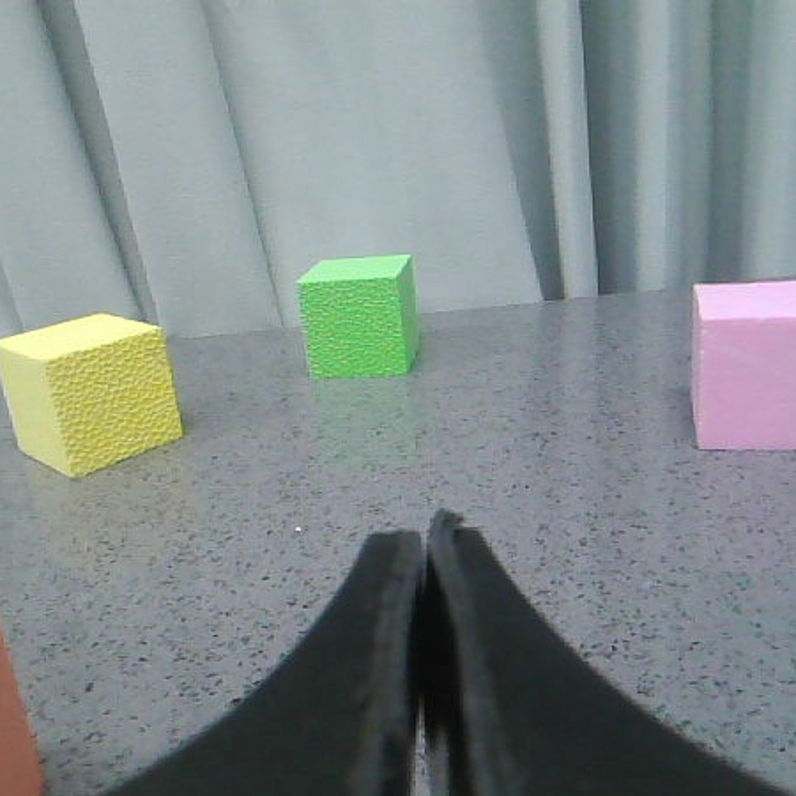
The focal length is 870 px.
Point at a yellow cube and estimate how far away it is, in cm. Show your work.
Position in the image: (87, 391)
Endpoints: (9, 416), (171, 373)
Size in the image = sqrt((171 - 9)^2 + (416 - 373)^2) = 168 px
Physical size ≈ 8.6 cm
Depth = focal length * physical size / size in the image = 870 * 8.6 / 168 = 44.5 cm
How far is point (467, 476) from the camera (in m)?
0.38
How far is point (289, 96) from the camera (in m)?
0.60
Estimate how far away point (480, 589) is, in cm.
9.8
